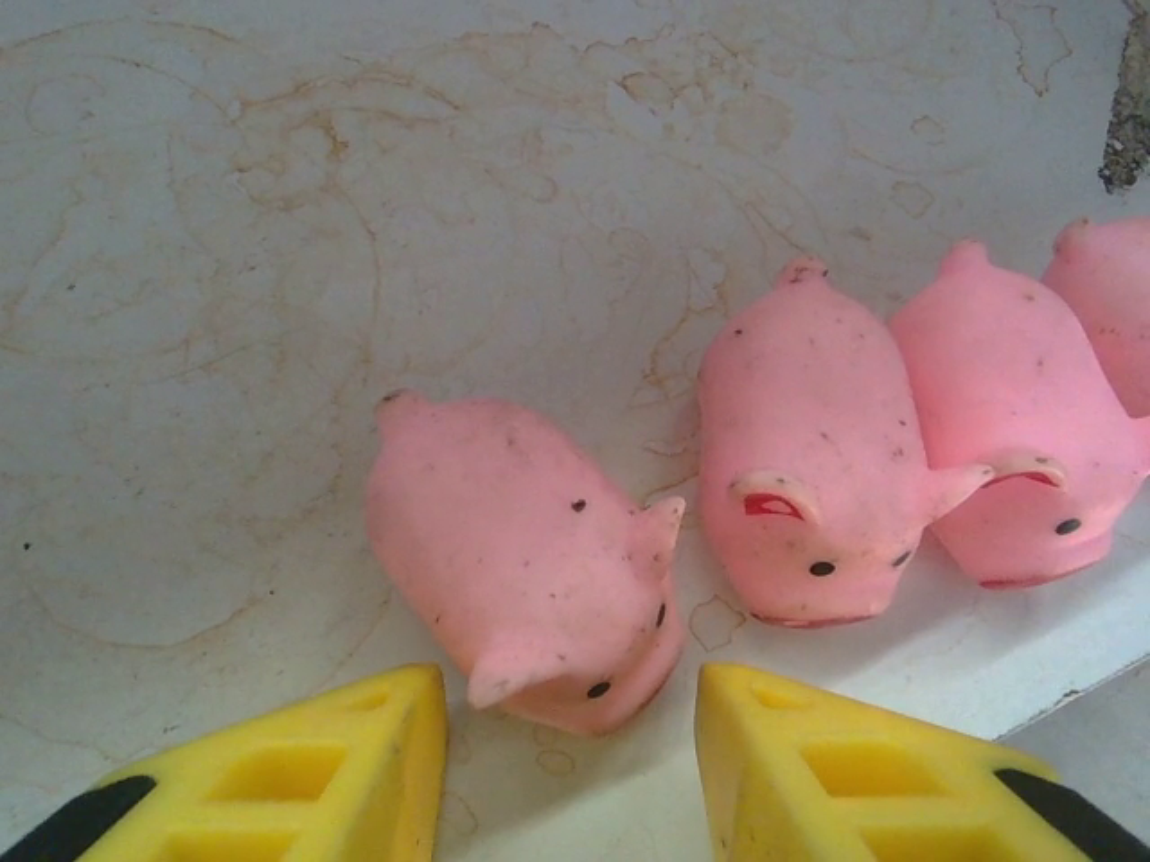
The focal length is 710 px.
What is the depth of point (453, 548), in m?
0.080
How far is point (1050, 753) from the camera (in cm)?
43.4
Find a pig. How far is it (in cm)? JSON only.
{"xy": [523, 566], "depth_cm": 7.9}
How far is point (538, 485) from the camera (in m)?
0.083
